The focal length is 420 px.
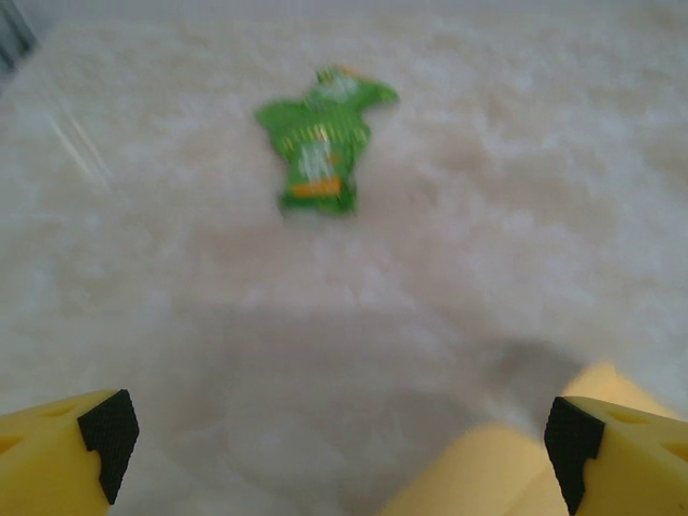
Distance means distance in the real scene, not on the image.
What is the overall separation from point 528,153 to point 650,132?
0.09 meters

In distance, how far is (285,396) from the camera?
0.600 ft

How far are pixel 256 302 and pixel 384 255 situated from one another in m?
0.07

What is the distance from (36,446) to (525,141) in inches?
11.42

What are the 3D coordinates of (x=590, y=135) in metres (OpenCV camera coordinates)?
(0.167, -0.083, 0.276)

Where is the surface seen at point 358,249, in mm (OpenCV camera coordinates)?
(12, -6, 228)

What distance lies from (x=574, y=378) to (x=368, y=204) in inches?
5.35

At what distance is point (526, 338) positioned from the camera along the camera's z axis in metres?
0.19

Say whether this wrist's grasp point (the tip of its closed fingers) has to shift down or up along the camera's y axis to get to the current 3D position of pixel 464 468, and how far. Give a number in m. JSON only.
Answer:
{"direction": "down", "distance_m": 0.036}

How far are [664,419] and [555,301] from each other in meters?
0.14

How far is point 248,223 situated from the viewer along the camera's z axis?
24.2cm

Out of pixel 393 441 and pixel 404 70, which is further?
pixel 404 70

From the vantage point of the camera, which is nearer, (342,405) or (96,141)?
(342,405)

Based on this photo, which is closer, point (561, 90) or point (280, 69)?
point (561, 90)

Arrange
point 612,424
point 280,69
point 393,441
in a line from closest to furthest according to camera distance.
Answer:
point 612,424, point 393,441, point 280,69

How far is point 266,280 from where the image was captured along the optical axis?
219mm

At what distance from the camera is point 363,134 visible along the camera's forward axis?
0.860ft

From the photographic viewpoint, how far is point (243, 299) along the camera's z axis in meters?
0.21

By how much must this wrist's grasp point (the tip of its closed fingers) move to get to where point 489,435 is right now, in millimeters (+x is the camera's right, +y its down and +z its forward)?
(52, 26, 53)

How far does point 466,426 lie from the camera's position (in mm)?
173

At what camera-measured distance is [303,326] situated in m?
0.20

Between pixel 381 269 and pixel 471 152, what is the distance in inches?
4.32

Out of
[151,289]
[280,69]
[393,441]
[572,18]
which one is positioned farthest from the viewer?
[572,18]

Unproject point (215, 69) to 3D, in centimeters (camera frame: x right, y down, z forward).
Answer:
(-9.8, -15.5, 34.0)

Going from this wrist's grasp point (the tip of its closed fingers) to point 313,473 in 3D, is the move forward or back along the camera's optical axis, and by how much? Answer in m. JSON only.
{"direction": "forward", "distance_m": 0.071}

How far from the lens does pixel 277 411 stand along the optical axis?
0.18 m

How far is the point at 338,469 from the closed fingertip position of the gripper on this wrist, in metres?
0.09
